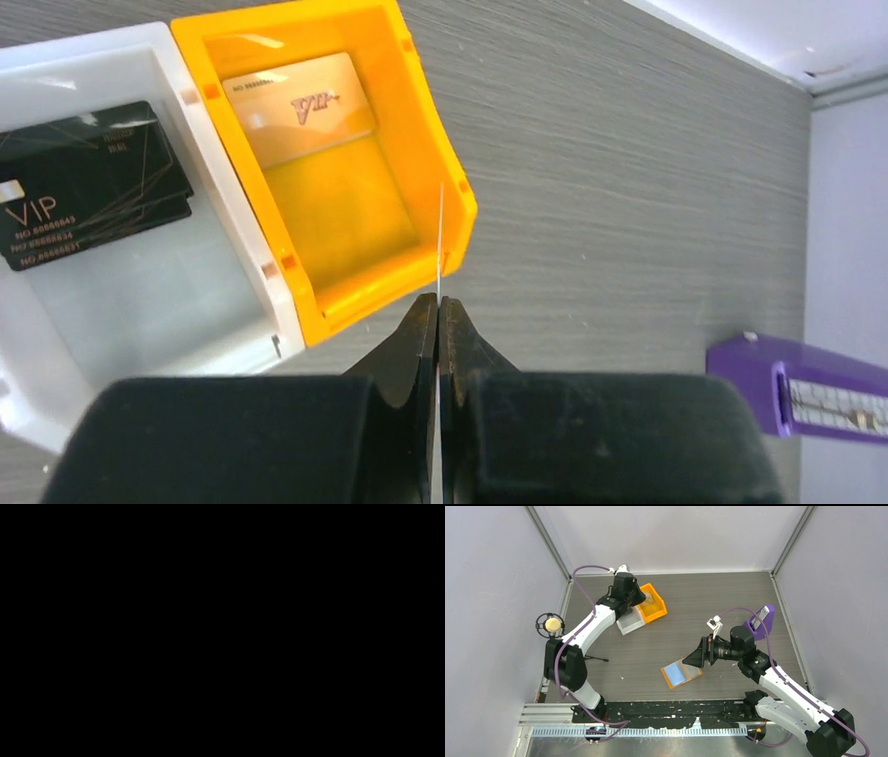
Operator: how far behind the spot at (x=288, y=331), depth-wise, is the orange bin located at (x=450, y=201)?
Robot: 1.5 inches.
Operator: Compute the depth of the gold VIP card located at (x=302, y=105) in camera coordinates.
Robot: 11.6 inches.
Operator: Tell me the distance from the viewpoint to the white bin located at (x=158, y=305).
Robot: 10.5 inches.
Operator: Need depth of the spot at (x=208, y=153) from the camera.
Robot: 8.4 inches.
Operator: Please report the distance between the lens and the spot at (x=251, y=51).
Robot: 9.8 inches.
